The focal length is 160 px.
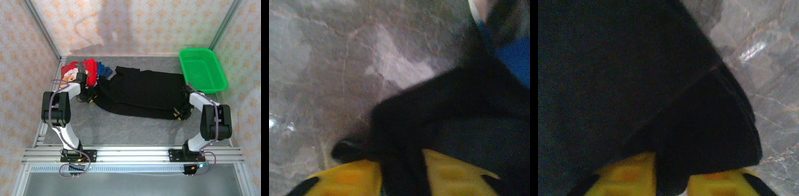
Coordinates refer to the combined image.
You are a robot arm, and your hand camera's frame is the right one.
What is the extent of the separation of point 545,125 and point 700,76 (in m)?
0.087

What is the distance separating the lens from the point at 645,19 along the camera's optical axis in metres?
0.057

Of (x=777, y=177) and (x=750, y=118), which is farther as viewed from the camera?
(x=777, y=177)

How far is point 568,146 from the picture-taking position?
0.094 meters

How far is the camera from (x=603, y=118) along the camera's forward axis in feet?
0.268

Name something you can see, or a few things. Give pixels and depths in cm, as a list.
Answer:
- black t-shirt [619, 73]: 6.9 cm

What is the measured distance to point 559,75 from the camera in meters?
0.071

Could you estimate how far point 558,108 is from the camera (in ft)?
0.266

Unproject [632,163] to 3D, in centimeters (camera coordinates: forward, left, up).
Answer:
(7.3, 1.7, -3.1)

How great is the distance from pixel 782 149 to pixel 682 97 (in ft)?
0.218

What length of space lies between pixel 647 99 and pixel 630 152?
0.035m

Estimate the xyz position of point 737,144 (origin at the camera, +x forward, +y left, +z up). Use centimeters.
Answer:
(6.9, -2.9, -2.1)

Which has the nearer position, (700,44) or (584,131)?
(700,44)

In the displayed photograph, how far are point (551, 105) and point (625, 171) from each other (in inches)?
1.98

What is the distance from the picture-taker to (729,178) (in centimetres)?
6.1

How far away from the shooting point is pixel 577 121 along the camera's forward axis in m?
0.085

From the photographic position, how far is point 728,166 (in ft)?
0.225

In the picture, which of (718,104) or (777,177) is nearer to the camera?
(718,104)
